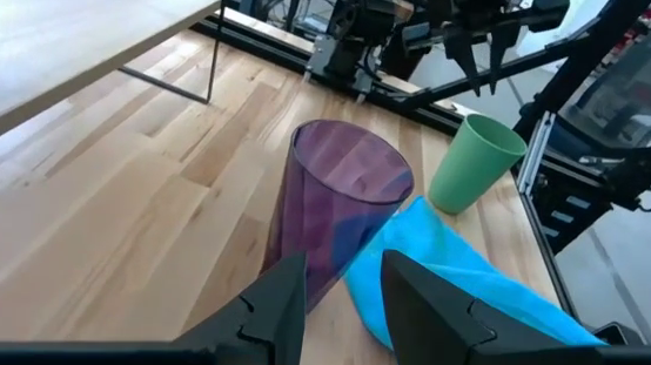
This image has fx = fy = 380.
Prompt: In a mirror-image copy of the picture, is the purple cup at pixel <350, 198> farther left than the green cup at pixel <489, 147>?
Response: No

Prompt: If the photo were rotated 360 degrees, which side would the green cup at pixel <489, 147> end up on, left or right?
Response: Right

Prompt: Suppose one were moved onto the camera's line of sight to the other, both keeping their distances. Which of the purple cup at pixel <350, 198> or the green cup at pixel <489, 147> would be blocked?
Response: The green cup

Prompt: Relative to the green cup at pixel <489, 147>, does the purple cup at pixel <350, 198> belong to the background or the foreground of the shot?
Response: The foreground

